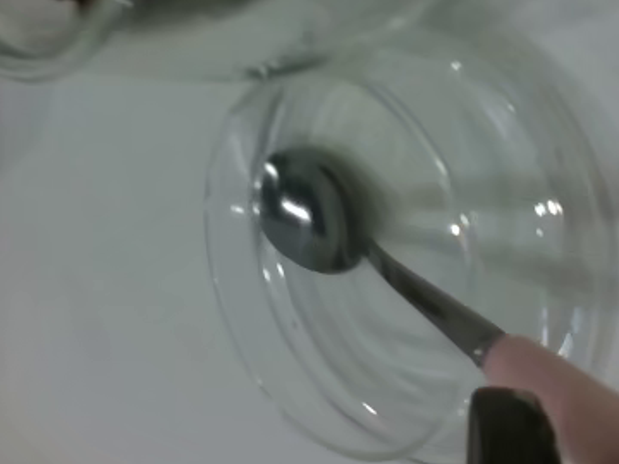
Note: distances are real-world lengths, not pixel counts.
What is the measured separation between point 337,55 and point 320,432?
0.09 meters

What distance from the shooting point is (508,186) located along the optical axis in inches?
7.19

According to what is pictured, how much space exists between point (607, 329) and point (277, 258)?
0.280ft

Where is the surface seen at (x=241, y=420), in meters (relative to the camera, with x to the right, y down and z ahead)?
(-0.017, 0.047, 0.263)

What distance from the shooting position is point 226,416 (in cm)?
26.9

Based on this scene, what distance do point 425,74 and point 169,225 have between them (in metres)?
0.10

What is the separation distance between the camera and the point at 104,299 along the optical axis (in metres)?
0.31

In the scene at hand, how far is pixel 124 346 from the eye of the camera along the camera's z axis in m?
0.30

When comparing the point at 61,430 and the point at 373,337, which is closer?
the point at 373,337

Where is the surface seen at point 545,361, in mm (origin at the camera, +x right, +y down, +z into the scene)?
(32, 17, 141)

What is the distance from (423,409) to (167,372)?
98mm

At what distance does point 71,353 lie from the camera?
1.095 feet

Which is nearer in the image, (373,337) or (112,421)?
(373,337)

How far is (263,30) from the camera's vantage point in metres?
0.22

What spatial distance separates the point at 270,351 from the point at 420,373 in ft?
0.16

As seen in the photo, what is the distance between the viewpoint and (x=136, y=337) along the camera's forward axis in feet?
0.98

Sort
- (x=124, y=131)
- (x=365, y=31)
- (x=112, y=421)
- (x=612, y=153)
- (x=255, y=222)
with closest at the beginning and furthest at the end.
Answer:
(x=612, y=153) → (x=365, y=31) → (x=255, y=222) → (x=124, y=131) → (x=112, y=421)

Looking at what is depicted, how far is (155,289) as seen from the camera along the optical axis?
28.4cm

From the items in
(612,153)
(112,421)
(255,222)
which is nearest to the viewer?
(612,153)

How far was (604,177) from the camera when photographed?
168mm

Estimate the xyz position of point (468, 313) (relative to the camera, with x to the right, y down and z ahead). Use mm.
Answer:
(29, 15, 190)

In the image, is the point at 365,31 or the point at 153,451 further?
the point at 153,451

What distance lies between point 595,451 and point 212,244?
14.7 centimetres
